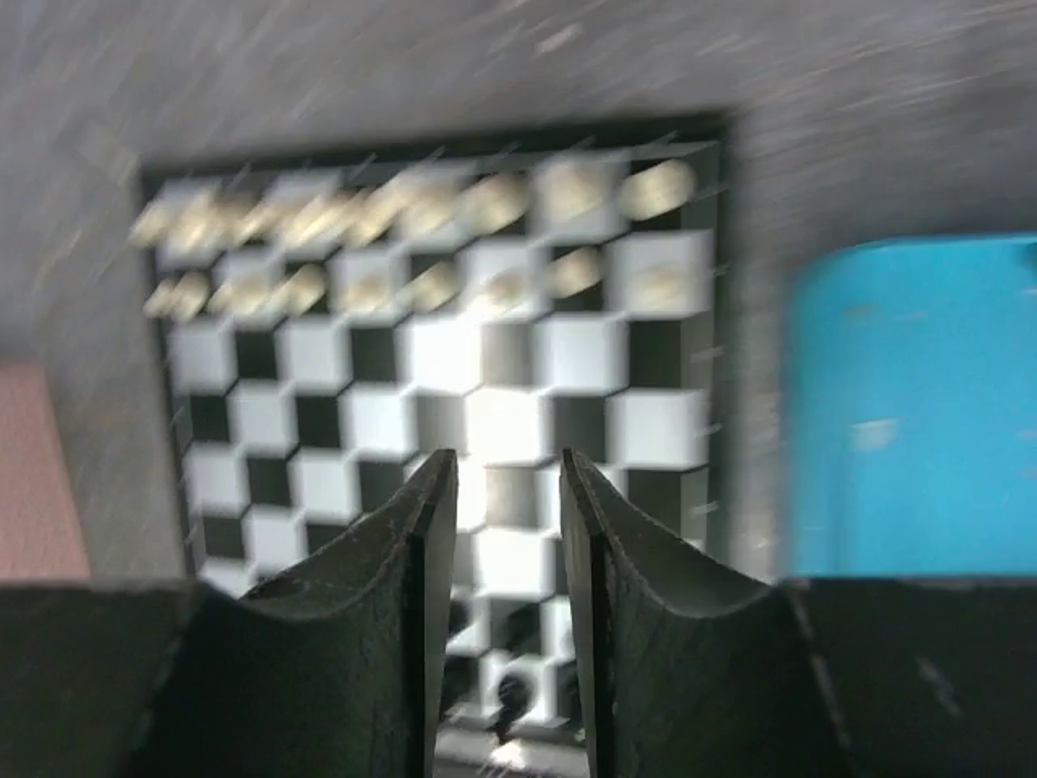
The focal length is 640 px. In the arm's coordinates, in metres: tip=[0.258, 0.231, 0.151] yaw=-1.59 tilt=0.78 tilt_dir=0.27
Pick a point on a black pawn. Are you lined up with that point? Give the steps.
Black pawn: pixel (512, 689)
Going straight down, the gripper lands at: (588, 392)
Error right in the image ≈ -0.034 m
Error up in the image ≈ -0.142 m
Image right, in the arm's axes = (cos(yaw), sin(yaw)) = (cos(-1.59), sin(-1.59)) = (-0.019, -1.000)
Image up, in the arm's axes = (-sin(yaw), cos(yaw)) = (1.000, -0.019)
Move = error right · image right + error up · image up = -0.034 · (-0.019, -1.000) + (-0.142) · (1.000, -0.019) = (-0.141, 0.037) m
Target = tip + move = (0.258, 0.231) + (-0.141, 0.037) = (0.117, 0.268) m
Length of the move = √((-0.141)² + 0.037²) = 0.146 m
Lined up (within 0.02 m)? 0.146 ≥ 0.02, so no
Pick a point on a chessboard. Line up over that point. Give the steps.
Chessboard: pixel (503, 299)
Going straight down, the gripper lands at: (588, 392)
Error right in the image ≈ -0.036 m
Error up in the image ≈ 0.039 m
Image right, in the arm's axes = (cos(yaw), sin(yaw)) = (cos(-1.59), sin(-1.59)) = (-0.019, -1.000)
Image up, in the arm's axes = (-sin(yaw), cos(yaw)) = (1.000, -0.019)
Move = error right · image right + error up · image up = -0.036 · (-0.019, -1.000) + 0.039 · (1.000, -0.019) = (0.040, 0.035) m
Target = tip + move = (0.258, 0.231) + (0.040, 0.035) = (0.298, 0.266) m
Length of the move = √(0.040² + 0.035²) = 0.053 m
Already lined up (within 0.02 m)? 0.053 ≥ 0.02, so no
